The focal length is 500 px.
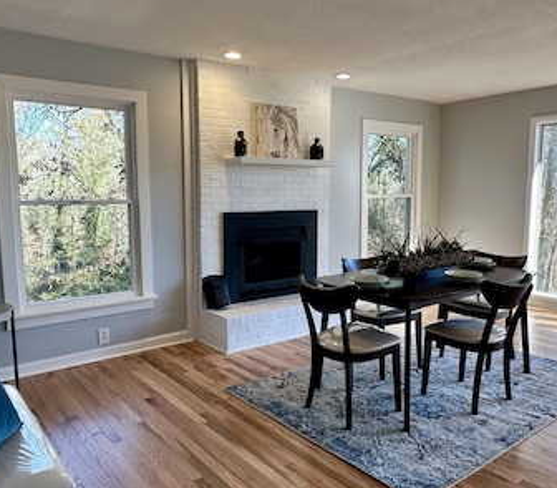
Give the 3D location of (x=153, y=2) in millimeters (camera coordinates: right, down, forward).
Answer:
(-703, -1427, 3218)

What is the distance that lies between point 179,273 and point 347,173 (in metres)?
2.19

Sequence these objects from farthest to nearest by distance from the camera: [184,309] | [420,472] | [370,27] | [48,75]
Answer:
[184,309], [48,75], [370,27], [420,472]

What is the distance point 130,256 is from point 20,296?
85 cm

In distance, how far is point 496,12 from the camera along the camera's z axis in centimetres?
301

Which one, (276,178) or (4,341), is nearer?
(4,341)

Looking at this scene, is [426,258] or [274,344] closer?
[426,258]

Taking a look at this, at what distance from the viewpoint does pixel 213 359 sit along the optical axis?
14.4 feet

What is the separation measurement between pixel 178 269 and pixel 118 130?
1.28m

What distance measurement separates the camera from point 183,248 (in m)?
4.85

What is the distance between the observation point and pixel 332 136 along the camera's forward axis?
5.63 metres

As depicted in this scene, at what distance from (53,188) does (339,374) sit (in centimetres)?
264

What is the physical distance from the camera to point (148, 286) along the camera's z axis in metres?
4.70

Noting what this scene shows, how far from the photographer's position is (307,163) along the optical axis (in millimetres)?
5114

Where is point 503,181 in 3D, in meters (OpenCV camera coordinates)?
(2.79, -0.77, 5.85)

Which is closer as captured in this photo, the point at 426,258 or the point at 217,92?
the point at 426,258

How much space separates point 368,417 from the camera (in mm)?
3083

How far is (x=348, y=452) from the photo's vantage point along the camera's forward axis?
2.70 m

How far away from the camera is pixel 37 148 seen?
4258mm

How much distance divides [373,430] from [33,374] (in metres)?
2.71

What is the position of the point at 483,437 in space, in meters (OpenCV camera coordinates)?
(1.18, 1.12, 2.72)

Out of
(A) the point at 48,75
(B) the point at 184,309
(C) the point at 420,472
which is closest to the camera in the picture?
(C) the point at 420,472

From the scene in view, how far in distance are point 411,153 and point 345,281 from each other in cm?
367
